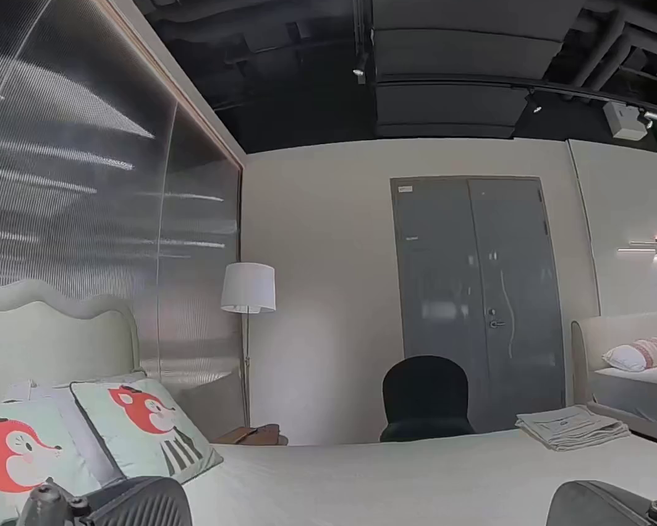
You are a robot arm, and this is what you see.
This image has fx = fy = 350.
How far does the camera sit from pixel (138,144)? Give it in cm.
Roughly 173.1 centimeters
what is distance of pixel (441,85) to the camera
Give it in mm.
Roughly 2431 millimeters
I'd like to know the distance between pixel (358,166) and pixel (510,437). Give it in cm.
Roughly 261.0 centimeters
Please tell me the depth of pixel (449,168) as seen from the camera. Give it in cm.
Roughly 301.5 centimeters
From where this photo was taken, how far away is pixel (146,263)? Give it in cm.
Roughly 176.0 centimeters
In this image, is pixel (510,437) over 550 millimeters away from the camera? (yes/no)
Yes
